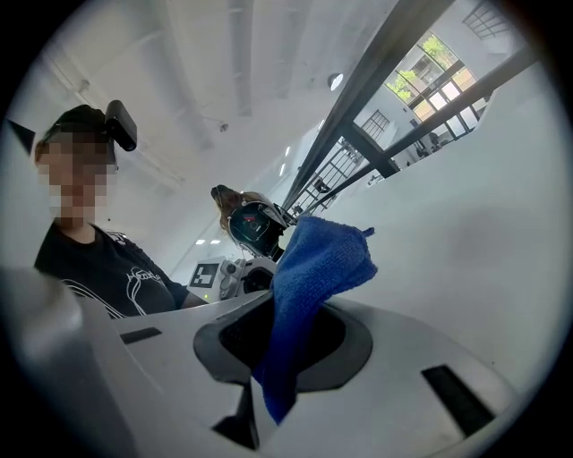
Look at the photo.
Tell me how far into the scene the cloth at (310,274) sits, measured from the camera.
8.1 centimeters
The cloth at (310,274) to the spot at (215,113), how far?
368.0 centimeters
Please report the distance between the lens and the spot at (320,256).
8.7 centimeters
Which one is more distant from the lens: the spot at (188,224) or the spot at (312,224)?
The spot at (188,224)
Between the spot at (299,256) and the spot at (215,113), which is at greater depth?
The spot at (215,113)
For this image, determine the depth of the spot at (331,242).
8.9 centimeters
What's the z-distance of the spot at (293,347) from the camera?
7.5 centimeters
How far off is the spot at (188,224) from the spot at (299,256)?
404.8 centimeters
